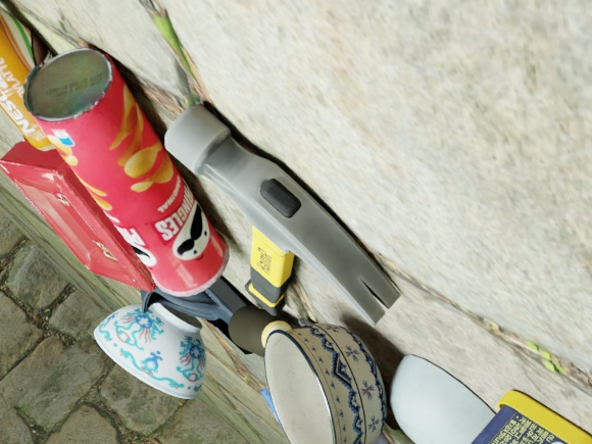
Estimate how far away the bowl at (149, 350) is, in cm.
111.1
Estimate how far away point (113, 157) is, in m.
0.69
